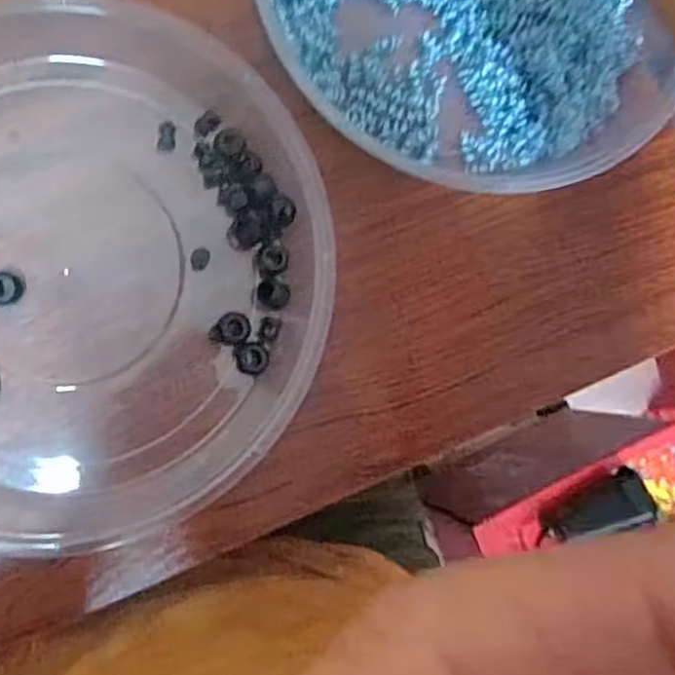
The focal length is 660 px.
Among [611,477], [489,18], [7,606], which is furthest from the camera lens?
[611,477]

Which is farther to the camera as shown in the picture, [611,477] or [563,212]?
[611,477]

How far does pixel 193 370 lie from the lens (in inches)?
12.12

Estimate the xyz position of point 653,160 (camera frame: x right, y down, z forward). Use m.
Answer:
(0.153, -0.093, 0.366)

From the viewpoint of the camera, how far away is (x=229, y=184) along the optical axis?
308 mm

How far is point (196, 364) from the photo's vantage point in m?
0.308

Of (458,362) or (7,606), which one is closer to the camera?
(7,606)

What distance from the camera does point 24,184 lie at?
0.287 m

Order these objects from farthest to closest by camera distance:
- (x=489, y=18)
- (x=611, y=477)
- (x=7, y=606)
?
(x=611, y=477) → (x=489, y=18) → (x=7, y=606)

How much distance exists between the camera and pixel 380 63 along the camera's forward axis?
1.096 ft

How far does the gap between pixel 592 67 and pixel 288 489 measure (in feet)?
0.853

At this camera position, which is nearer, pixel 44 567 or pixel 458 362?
pixel 44 567

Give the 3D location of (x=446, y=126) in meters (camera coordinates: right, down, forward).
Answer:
(0.052, -0.110, 0.347)

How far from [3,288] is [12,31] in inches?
4.93

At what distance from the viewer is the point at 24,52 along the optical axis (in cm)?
28.2

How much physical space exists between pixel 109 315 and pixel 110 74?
11.9 cm

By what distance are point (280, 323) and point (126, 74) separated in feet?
0.473

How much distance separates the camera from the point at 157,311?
0.302 m

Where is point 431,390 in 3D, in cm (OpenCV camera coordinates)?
(4.1, 2.3, 34.5)

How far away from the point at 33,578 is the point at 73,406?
0.078 meters

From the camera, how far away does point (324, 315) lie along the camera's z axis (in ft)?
0.954

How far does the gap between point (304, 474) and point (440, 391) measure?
0.079m

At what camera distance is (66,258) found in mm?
291
